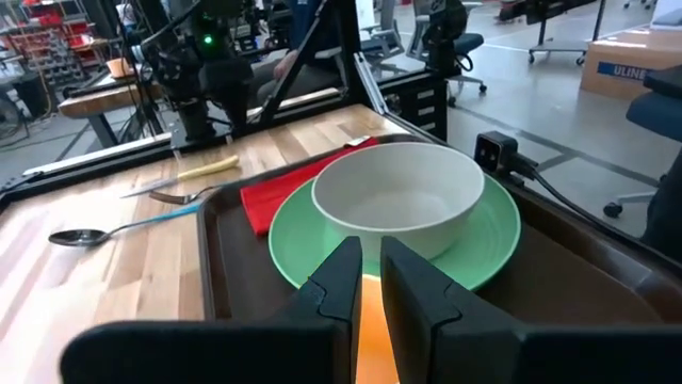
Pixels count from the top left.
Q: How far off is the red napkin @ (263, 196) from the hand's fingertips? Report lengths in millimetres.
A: ~411 mm
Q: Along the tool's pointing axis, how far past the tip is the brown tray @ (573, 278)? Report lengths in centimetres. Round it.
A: ~16 cm
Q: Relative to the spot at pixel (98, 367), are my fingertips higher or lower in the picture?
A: higher
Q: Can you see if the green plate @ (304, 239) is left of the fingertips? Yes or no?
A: yes
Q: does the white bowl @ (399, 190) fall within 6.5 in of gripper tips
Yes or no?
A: no
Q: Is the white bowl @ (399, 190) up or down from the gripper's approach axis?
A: down
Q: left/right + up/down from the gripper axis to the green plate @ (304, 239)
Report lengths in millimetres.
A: 55 mm left, 125 mm down
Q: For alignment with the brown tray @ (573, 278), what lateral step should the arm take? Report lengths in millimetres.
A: 194 mm right
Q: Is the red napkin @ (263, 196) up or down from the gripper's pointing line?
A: down
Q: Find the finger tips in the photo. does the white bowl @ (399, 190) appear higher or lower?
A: higher
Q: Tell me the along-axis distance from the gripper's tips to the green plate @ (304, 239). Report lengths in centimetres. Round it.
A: ~25 cm
